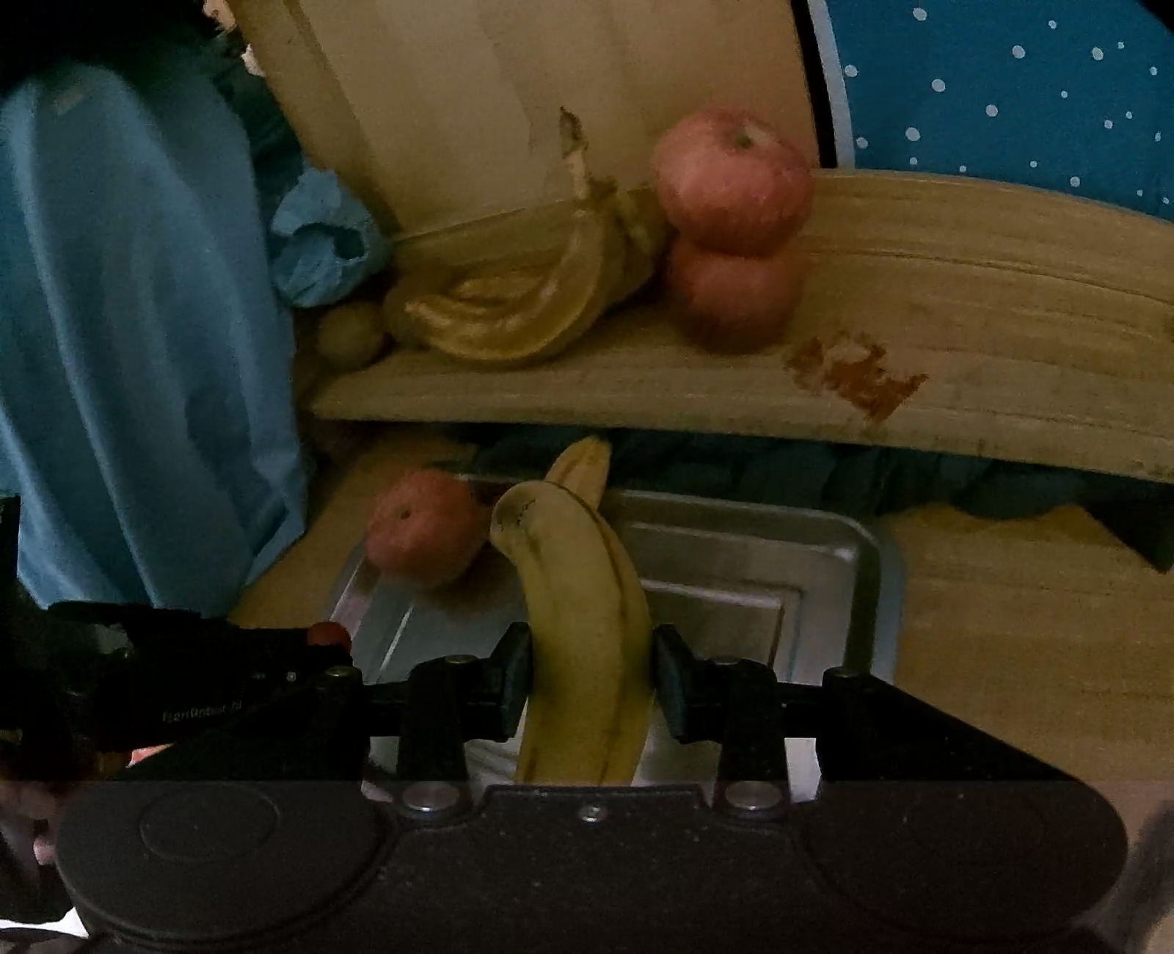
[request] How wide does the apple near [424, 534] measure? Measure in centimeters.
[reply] Maybe 6.4 centimeters.
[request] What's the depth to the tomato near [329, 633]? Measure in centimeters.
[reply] I'd estimate 24.0 centimeters.
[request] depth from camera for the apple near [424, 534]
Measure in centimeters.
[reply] About 26.9 centimeters.
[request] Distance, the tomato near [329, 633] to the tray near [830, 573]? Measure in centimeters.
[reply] Approximately 24.3 centimeters.
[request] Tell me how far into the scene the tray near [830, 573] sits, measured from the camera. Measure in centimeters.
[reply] Somewhere near 24.3 centimeters.
